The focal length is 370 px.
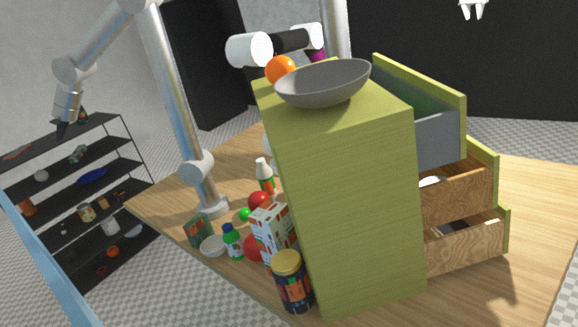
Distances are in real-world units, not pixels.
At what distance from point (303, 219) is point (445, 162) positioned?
28.2 cm

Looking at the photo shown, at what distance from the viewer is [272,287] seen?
0.91 meters

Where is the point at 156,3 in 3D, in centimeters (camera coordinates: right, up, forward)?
(-34.1, 41.3, 94.5)

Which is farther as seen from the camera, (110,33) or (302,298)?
(110,33)

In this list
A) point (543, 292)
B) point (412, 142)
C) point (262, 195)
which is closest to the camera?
point (412, 142)

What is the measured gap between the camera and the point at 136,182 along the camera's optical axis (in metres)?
2.53

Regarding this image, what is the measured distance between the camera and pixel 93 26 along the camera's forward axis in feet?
3.32

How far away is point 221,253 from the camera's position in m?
1.04

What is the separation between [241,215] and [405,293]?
0.55 m

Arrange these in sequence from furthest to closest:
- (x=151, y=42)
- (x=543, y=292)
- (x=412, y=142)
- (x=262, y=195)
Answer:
(x=262, y=195)
(x=151, y=42)
(x=543, y=292)
(x=412, y=142)

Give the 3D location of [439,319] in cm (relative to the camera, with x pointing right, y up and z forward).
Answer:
(30.3, -31.3, 73.8)

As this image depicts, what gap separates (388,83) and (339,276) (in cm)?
47.2

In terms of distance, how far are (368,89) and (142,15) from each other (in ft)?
2.00

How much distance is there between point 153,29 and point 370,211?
716 mm

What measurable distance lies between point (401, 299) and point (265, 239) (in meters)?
0.33

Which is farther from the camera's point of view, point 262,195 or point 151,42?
point 262,195

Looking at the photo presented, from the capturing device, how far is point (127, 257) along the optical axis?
2.38 meters

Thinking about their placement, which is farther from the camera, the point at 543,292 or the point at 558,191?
the point at 558,191

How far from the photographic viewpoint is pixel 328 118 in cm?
63.8

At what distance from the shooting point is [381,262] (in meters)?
0.74

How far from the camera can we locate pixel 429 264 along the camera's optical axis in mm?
794

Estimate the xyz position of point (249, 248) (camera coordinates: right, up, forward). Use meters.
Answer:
(-0.105, -0.223, 0.966)

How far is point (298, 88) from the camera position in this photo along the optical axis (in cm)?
76.0
